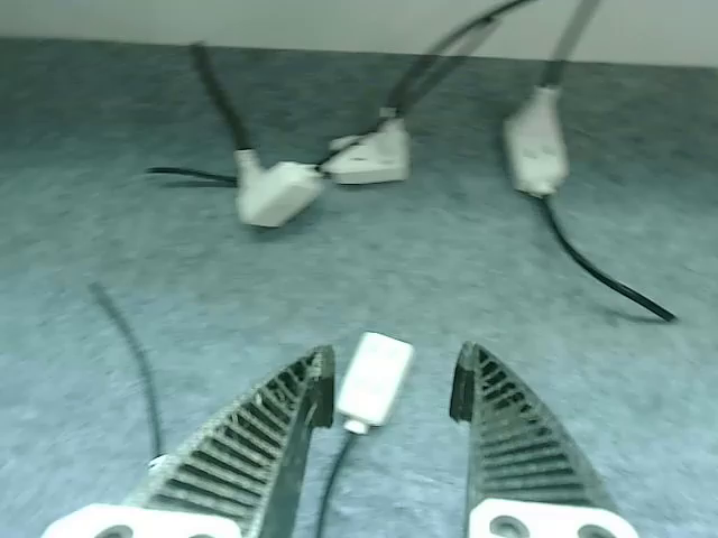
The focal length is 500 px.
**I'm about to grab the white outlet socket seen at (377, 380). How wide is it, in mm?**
roughly 34 millimetres

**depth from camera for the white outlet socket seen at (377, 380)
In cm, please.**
roughly 30.0 centimetres

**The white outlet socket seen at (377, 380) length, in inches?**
roughly 2.4 inches

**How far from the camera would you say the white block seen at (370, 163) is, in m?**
roughly 0.354 metres

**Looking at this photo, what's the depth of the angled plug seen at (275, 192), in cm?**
roughly 34.1 centimetres

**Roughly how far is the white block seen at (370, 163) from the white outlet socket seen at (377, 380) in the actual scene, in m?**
roughly 0.151 metres

